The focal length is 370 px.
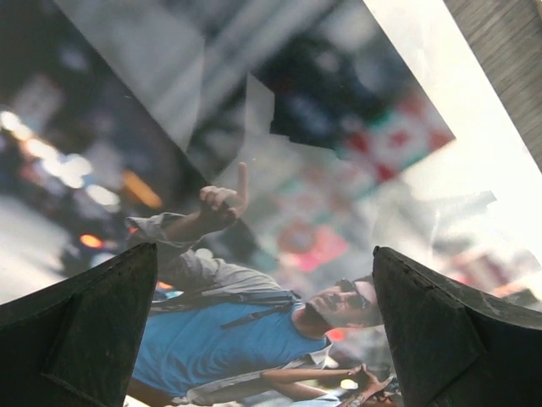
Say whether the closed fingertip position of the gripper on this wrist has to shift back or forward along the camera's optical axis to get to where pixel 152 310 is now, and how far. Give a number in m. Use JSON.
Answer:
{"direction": "forward", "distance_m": 0.052}

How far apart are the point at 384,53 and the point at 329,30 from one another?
19 mm

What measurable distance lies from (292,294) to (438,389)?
0.099 m

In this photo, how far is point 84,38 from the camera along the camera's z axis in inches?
4.68

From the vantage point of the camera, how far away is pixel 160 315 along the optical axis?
0.669 ft

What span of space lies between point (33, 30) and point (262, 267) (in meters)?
0.127

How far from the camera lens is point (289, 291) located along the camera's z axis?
0.183m

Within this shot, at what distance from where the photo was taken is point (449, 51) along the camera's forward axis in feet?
0.366

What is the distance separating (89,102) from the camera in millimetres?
132

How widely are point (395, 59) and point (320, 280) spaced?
0.341ft

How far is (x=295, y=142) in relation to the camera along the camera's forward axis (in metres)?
0.135

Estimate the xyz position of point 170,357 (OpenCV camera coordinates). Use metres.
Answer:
(-0.063, 0.097, 0.229)

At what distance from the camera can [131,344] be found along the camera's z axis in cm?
12.1

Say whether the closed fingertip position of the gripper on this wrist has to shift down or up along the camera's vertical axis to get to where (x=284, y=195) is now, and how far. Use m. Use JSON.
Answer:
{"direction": "up", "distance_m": 0.022}

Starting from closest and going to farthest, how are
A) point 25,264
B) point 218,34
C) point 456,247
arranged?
point 218,34, point 456,247, point 25,264

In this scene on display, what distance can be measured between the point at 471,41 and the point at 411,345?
0.309 feet

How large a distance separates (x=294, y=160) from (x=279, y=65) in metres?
0.036

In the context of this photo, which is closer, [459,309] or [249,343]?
[459,309]

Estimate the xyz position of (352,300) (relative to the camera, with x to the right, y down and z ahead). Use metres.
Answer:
(0.041, 0.049, 0.183)

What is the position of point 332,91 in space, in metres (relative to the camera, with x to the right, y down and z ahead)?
(0.020, -0.037, 0.122)

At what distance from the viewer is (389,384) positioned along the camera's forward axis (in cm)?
22.5

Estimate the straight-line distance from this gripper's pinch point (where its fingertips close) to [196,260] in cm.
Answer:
4.3

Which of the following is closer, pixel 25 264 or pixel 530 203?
pixel 530 203

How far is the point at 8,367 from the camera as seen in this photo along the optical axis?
64 millimetres

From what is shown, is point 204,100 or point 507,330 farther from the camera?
point 204,100

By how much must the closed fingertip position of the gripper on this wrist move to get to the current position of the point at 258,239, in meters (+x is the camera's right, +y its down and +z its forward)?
(-0.003, -0.003, 0.015)

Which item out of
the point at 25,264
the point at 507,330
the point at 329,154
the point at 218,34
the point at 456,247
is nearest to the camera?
the point at 507,330
